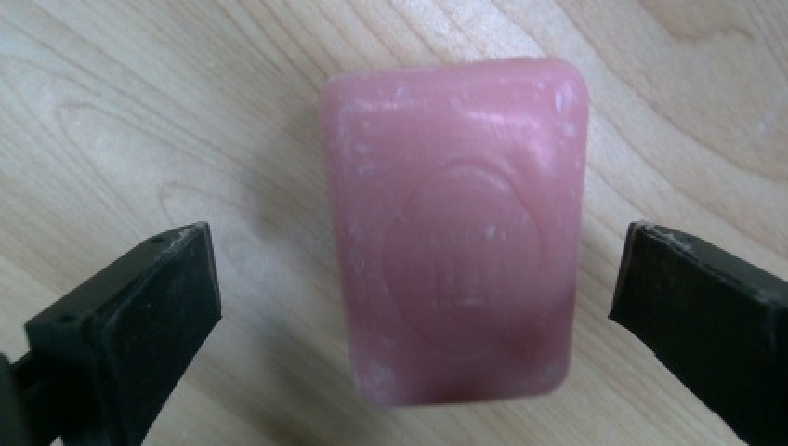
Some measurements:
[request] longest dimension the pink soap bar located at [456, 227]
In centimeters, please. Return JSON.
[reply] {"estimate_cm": 7.1}
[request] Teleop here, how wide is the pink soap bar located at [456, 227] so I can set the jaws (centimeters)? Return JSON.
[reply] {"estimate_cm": 4.7}
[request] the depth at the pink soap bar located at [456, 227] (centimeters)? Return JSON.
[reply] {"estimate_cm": 7.7}
